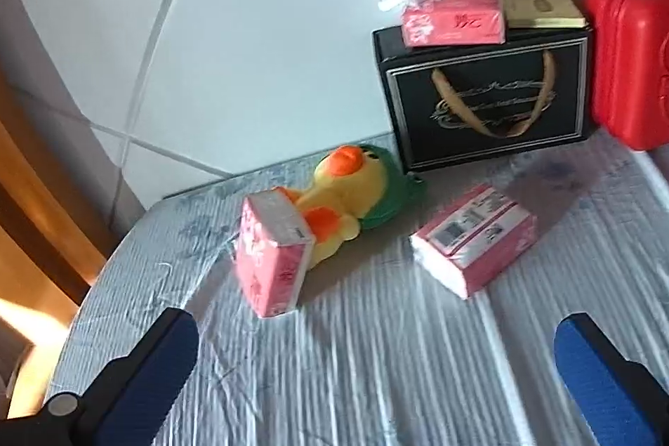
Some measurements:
The pink tissue pack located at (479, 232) gets reached by a sideways scan starting at the image centre if the scan goes which way, left or right?
A. left
B. right
Answer:
B. right
Want the pink tissue pack farther from the image centre? Push it from which side, left or right?
A. right
B. left
Answer:
B. left
Would someone who claims the black box located at (499, 80) lies left of the image centre be mistaken?
A. yes
B. no
Answer:
A. yes
